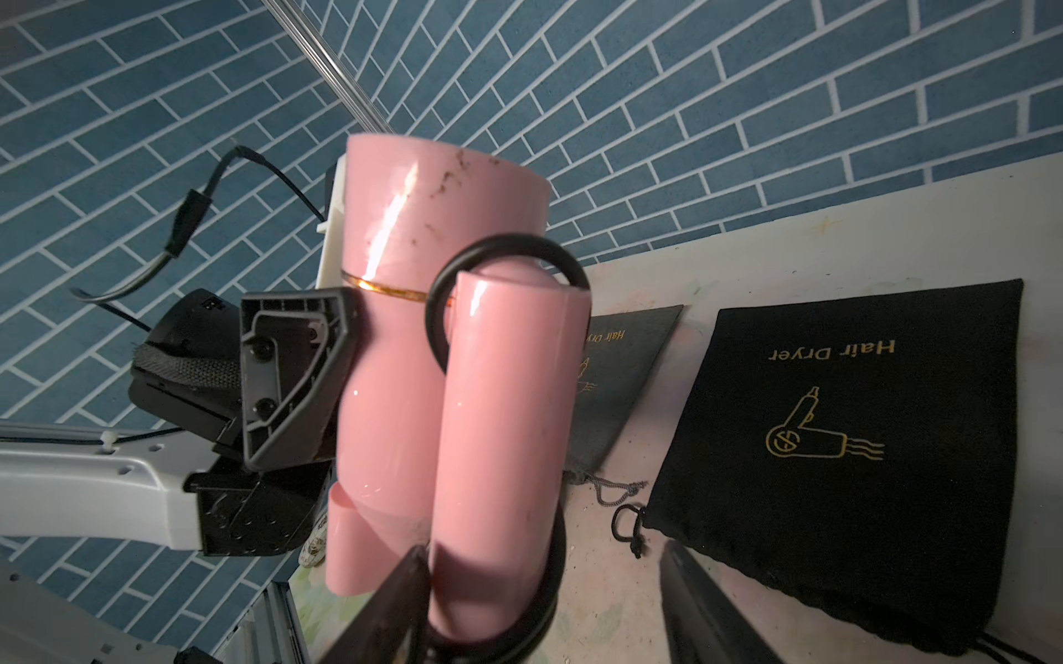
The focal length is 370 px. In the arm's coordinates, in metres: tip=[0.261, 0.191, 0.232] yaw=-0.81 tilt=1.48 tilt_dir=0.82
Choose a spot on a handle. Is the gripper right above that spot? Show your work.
Handle: at (500, 431)
Spot straight below the gripper: (538, 557)
Gap right in the image ≈ 0.012 m, after correcting for the viewing angle (in raw pixels, the point is left of the landing spot)
Gap up in the image ≈ 0.008 m
Image right, in the arm's axes = (cos(yaw), sin(yaw)) = (cos(-0.81), sin(-0.81)) = (0.689, -0.724)
Image up, in the arm's axes = (-sin(yaw), cos(yaw)) = (0.724, 0.689)
Move = gap right × image right + gap up × image up = 0.012 × (0.689, -0.724) + 0.008 × (0.724, 0.689) = (0.014, -0.003) m
New position = tip + move = (0.261, 0.191) + (0.014, -0.003) = (0.275, 0.188) m
Length of the move = √(0.014² + (-0.003)²) = 0.014 m
Lined up (within 0.02 m)? 0.014 < 0.02, so yes
